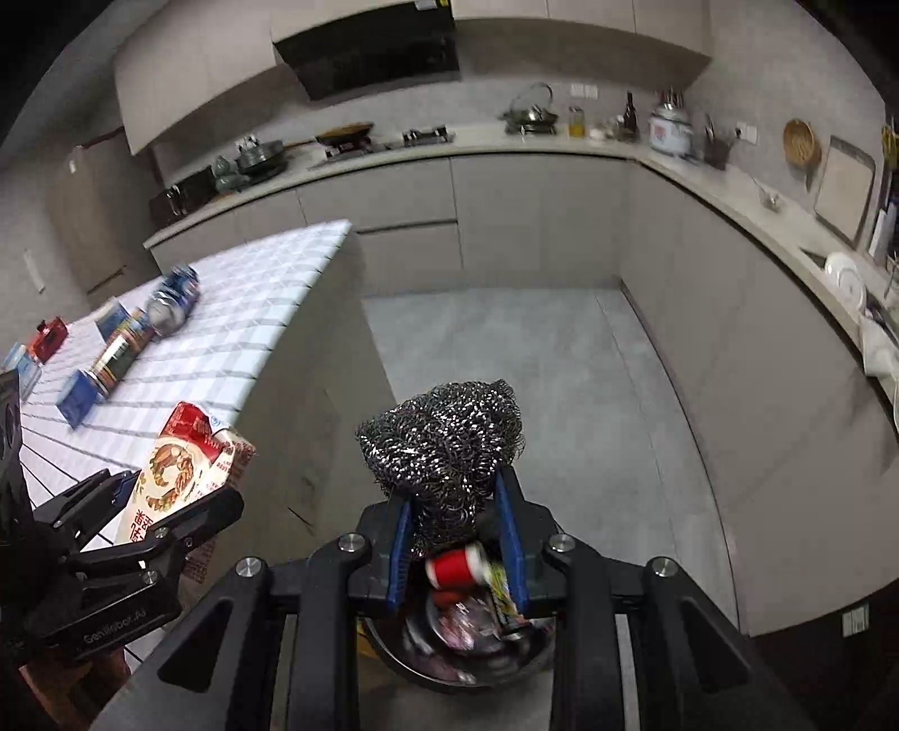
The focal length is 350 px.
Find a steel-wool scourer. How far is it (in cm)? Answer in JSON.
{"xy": [444, 443], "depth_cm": 12.4}
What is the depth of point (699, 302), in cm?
92.4
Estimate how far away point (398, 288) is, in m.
1.806
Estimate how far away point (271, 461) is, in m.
0.318
